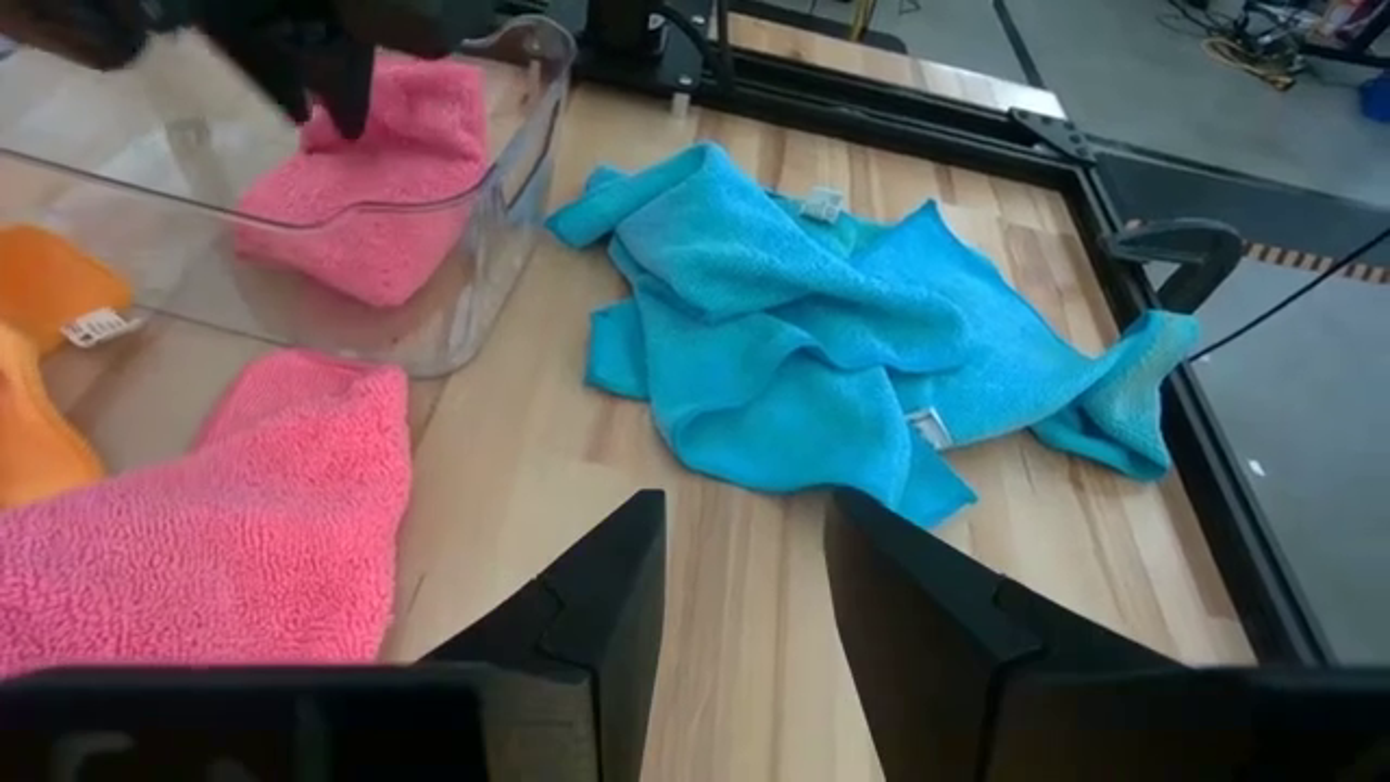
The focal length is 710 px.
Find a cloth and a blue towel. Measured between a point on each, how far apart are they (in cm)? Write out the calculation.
Cloth: pixel (51, 463), depth ≈ 25.2 cm
Blue towel: pixel (832, 348), depth ≈ 33.6 cm
Gap across the image ≈ 30.2 cm
Depth gap = 33.6 − 25.2 = 8.4 cm
Total distance = √(gap across the image² + depth gap²) = √(30.2² + 8.4²) = 31.3 cm
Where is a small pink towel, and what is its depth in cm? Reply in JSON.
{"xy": [374, 257], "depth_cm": 31.5}
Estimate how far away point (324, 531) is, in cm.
23.8
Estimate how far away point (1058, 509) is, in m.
0.349
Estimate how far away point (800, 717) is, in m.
0.261
